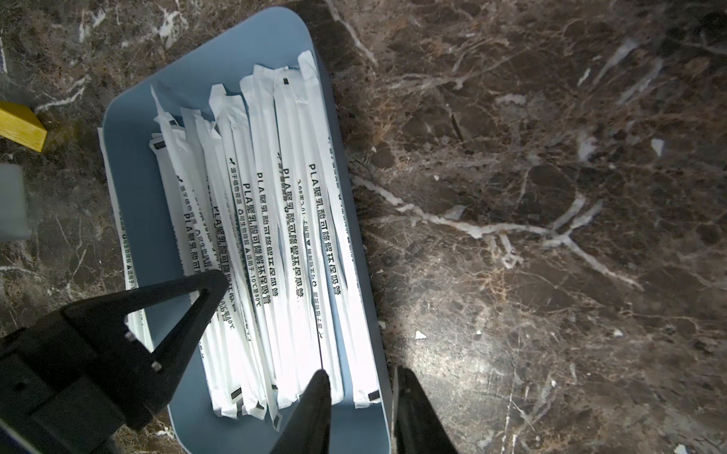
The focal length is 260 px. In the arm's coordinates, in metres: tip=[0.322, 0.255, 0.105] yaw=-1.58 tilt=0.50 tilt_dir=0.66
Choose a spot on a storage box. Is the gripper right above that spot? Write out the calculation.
Storage box: pixel (269, 41)
Where the gripper would land: (402, 299)
Error right in the image: about -0.083 m
Error up in the image: about 0.159 m
Image right, in the arm's axes = (cos(yaw), sin(yaw)) = (cos(-1.58), sin(-1.58)) = (-0.009, -1.000)
Image up, in the arm's axes = (-sin(yaw), cos(yaw)) = (1.000, -0.009)
Move = error right * image right + error up * image up = -0.083 * (-0.009, -1.000) + 0.159 * (1.000, -0.009) = (0.160, 0.082) m
Goal = tip + move = (0.322, 0.255) + (0.160, 0.082) = (0.482, 0.337) m
Length of the move = sqrt(0.160^2 + 0.082^2) = 0.180 m
Lined up (within 0.02 m)? 0.180 >= 0.02, so no
